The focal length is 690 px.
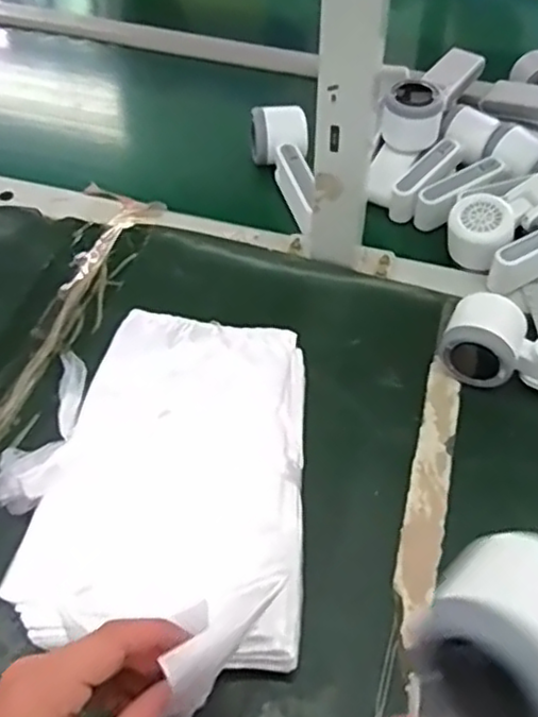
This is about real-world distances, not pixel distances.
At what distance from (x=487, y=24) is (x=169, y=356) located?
0.995m

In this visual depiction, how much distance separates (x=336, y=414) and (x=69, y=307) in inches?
9.46

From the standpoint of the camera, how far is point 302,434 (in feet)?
1.610

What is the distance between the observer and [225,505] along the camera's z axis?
431 millimetres

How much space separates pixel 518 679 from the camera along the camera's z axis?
22.5cm

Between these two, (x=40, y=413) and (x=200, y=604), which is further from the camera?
(x=40, y=413)

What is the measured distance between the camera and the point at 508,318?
527mm

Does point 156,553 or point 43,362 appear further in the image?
point 43,362

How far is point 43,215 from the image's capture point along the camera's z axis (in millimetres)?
665

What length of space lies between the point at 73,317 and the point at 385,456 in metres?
0.275

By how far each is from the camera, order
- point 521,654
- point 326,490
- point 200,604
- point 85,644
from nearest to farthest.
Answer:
point 521,654, point 85,644, point 200,604, point 326,490

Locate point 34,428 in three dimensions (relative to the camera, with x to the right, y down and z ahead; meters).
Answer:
(-0.166, 0.048, 0.518)

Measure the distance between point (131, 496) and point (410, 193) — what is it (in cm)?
37.9

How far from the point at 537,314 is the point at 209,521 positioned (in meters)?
0.336

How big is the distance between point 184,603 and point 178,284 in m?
0.289

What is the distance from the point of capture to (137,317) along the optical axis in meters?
0.536

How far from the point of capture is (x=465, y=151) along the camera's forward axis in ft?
2.217

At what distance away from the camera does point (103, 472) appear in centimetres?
45.2

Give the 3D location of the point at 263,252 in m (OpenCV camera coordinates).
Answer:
(-0.004, -0.095, 0.612)

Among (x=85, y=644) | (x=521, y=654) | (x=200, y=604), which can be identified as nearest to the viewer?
(x=521, y=654)

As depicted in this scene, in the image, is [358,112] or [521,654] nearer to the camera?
[521,654]

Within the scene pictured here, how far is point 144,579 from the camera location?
1.329 ft

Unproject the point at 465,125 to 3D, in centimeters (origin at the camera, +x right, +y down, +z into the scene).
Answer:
(20.4, -24.2, 68.7)
